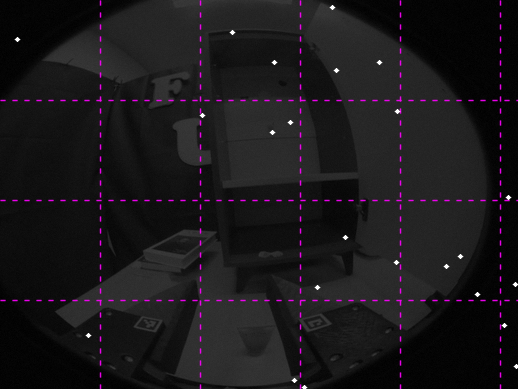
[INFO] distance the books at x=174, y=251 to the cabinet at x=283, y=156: 449 mm.
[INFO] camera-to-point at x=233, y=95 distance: 493 mm.
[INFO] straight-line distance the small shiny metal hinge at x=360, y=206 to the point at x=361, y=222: 42 mm.
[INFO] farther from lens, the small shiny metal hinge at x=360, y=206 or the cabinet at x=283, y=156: The cabinet.
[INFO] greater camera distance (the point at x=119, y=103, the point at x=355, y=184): The point at x=119, y=103.
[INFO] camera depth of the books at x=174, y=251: 395 mm.
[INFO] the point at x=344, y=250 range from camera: 336 mm.
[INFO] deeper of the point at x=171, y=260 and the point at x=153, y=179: The point at x=153, y=179.
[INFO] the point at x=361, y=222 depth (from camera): 330 mm.
